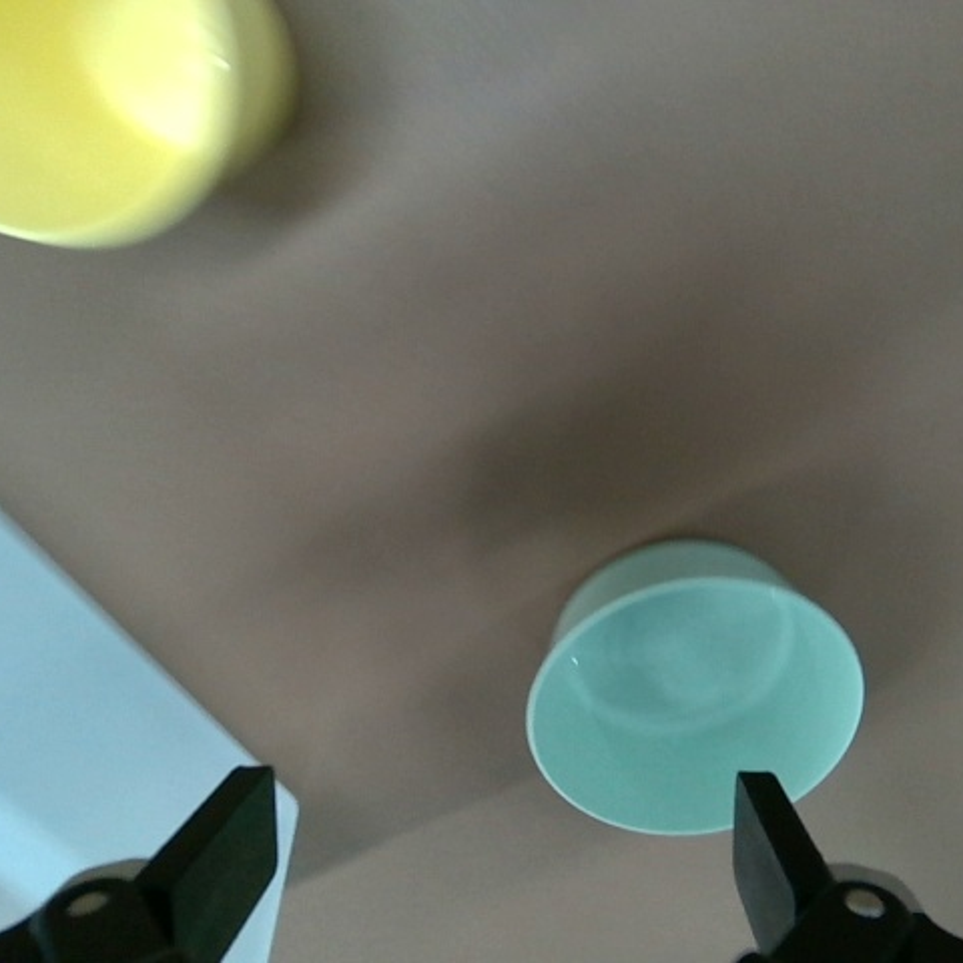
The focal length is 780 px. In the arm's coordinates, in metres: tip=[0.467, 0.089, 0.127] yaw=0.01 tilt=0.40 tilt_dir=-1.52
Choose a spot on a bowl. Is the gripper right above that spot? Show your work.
Bowl: pixel (691, 681)
Spot straight below the gripper: (521, 487)
Offset right in the picture ~ 0.068 m
Offset up in the picture ~ -0.096 m
Picture right, in the arm's axes = (cos(yaw), sin(yaw)) = (cos(0.01), sin(0.01)) = (1.000, 0.010)
Picture up, in the arm's axes = (-sin(yaw), cos(yaw)) = (-0.010, 1.000)
Move = offset right * picture right + offset up * picture up = 0.068 * (1.000, 0.010) + (-0.096) * (-0.010, 1.000) = (0.069, -0.095) m
Target = tip + move = (0.467, 0.089) + (0.069, -0.095) = (0.536, -0.006) m
Length of the move = sqrt(0.069**2 + (-0.095)**2) = 0.117 m
Lined up (within 0.02 m)? 0.117 >= 0.02, so no
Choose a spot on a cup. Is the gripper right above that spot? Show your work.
Cup: pixel (81, 101)
Spot straight below the gripper: (521, 487)
Offset right in the picture ~ -0.114 m
Offset up in the picture ~ 0.129 m
Picture right, in the arm's axes = (cos(yaw), sin(yaw)) = (cos(0.01), sin(0.01)) = (1.000, 0.010)
Picture up, in the arm's axes = (-sin(yaw), cos(yaw)) = (-0.010, 1.000)
Move = offset right * picture right + offset up * picture up = -0.114 * (1.000, 0.010) + 0.129 * (-0.010, 1.000) = (-0.115, 0.128) m
Target = tip + move = (0.467, 0.089) + (-0.115, 0.128) = (0.352, 0.217) m
Length of the move = sqrt((-0.115)**2 + 0.128**2) = 0.172 m
Lined up (within 0.02 m)? 0.172 >= 0.02, so no
